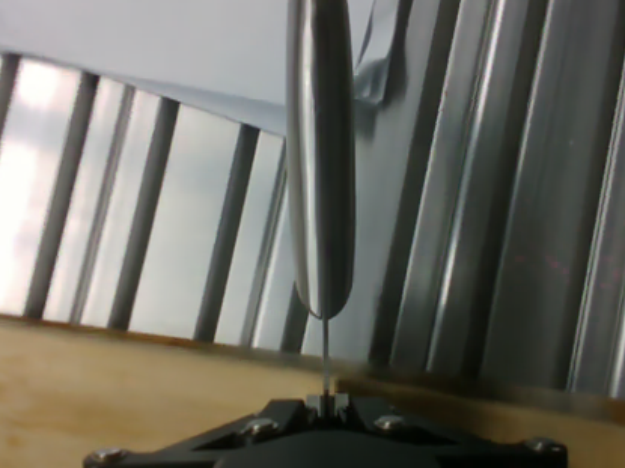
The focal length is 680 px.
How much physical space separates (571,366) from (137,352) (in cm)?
18.8

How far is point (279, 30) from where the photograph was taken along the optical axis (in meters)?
0.308

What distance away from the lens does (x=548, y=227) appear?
300 mm

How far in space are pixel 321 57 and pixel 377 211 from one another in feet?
0.513

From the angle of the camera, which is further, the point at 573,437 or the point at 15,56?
the point at 15,56

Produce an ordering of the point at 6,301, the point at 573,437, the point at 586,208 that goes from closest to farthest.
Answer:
the point at 573,437 → the point at 586,208 → the point at 6,301

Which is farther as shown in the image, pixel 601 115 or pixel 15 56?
pixel 15 56

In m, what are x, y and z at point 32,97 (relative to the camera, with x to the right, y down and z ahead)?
(-0.132, -0.065, 0.326)

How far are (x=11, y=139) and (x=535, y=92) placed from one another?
0.800 ft

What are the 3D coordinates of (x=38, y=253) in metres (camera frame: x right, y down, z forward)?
(-0.126, 0.009, 0.320)

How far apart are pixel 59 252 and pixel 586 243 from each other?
23.9 centimetres

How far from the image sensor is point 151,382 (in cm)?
29.3

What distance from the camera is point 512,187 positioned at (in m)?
0.302

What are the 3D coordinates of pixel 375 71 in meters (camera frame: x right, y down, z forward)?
(0.028, -0.073, 0.302)

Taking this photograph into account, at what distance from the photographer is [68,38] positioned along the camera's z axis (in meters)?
0.318

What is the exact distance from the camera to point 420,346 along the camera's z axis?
0.301m

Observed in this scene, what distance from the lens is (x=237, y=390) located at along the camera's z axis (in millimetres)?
291

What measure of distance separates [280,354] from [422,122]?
0.403 feet

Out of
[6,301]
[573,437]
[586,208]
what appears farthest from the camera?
[6,301]

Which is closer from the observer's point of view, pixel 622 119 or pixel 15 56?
pixel 622 119

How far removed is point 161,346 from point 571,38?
0.752 feet

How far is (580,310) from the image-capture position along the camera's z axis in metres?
0.297

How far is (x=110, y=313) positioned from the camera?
31.5 cm
